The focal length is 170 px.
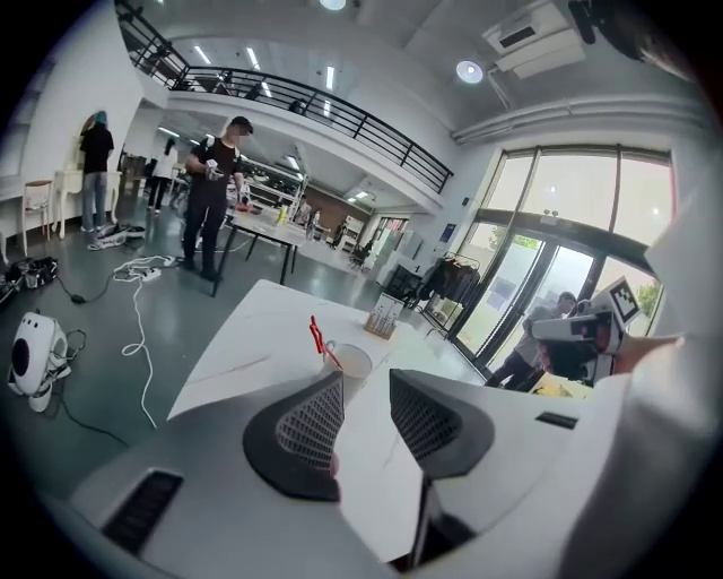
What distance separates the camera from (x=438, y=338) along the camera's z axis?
2.889m

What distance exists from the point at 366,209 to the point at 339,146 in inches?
111.76

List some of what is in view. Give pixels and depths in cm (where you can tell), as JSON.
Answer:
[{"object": "stick", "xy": [319, 336]}, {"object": "cup", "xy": [353, 360], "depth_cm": 30.3}]

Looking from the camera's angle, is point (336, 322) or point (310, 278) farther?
point (310, 278)

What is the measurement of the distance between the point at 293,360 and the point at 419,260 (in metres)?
4.114

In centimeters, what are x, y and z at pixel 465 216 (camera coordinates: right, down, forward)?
(213.9, -149.9, 311.6)

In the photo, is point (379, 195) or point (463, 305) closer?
point (463, 305)

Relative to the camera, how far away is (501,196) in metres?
2.759

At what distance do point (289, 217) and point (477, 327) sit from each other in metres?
4.417

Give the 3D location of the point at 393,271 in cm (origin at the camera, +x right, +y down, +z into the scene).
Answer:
(74.1, -40.0, 415.2)

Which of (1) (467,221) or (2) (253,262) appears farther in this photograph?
(1) (467,221)

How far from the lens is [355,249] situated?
17.681 ft

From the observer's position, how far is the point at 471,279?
8.530ft

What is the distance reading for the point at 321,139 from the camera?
2.728 m

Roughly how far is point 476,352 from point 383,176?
12.646 ft

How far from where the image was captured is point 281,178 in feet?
9.988

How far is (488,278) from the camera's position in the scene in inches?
102.82

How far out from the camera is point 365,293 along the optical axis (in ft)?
11.017
